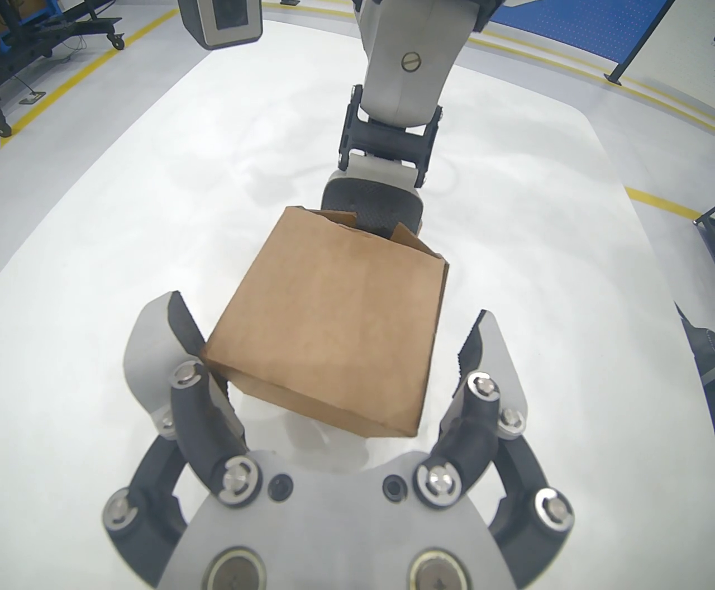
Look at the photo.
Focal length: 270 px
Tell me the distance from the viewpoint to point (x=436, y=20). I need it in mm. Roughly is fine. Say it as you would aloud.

Ninety-four millimetres.

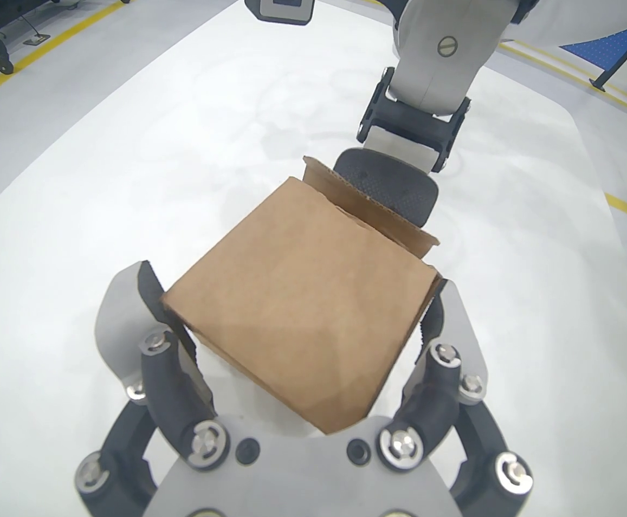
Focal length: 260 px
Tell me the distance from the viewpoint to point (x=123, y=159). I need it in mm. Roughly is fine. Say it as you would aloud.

Two hundred eight millimetres.

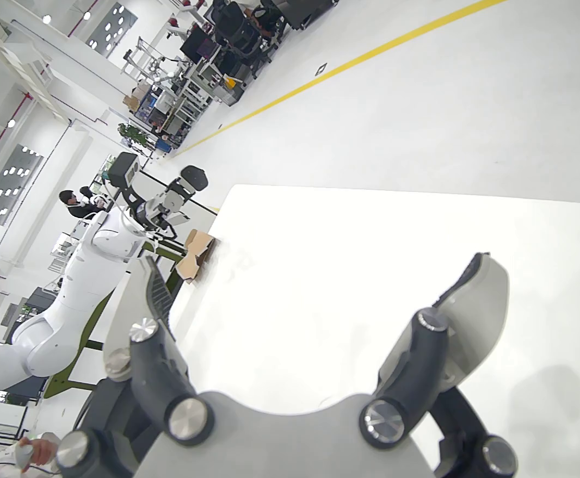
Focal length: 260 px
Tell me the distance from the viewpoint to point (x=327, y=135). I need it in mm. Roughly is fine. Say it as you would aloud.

One thousand eight hundred forty-eight millimetres.

